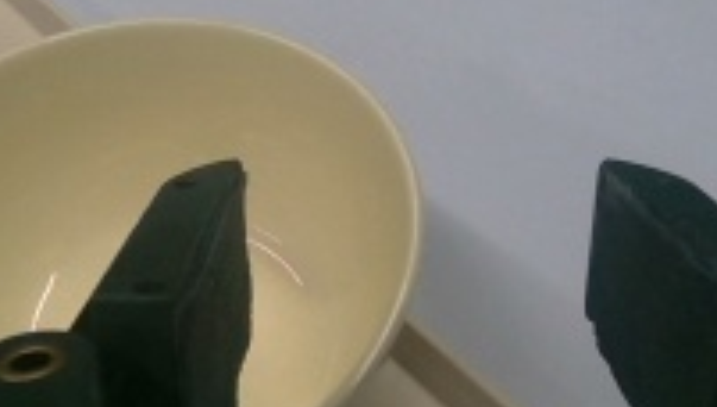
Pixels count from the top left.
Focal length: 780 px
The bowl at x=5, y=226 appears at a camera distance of 0.19 metres.
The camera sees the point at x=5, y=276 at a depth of 0.19 metres.
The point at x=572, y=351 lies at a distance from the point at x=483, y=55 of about 0.11 metres.
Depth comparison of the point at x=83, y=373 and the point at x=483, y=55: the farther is the point at x=483, y=55.
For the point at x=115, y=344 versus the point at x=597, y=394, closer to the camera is the point at x=115, y=344.
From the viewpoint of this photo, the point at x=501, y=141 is 0.25 metres away.
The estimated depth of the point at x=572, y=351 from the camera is 0.20 metres.
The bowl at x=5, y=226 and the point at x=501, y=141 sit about 0.15 metres from each other.
